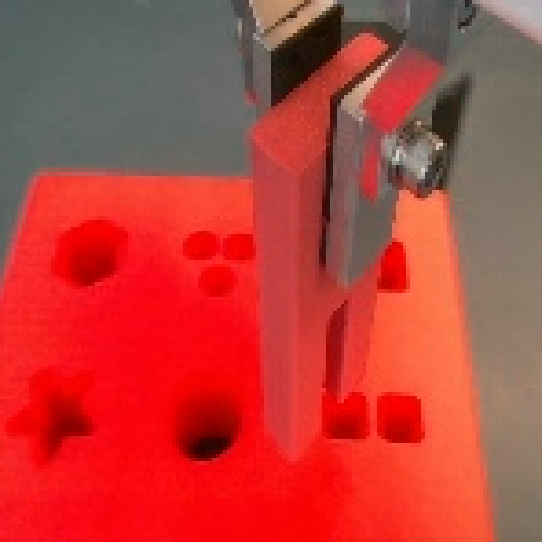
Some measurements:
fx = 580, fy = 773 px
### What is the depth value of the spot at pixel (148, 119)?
Roughly 16.8 inches

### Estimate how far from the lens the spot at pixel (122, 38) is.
Roughly 18.7 inches

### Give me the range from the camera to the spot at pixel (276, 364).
Roughly 6.5 inches

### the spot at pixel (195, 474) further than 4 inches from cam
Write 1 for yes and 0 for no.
1

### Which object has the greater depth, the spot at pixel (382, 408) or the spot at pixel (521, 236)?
The spot at pixel (521, 236)

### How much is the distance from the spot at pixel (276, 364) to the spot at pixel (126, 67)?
Roughly 13.5 inches

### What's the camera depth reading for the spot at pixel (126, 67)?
Roughly 18.0 inches

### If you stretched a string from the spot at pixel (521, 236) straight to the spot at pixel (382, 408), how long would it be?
Roughly 6.7 inches

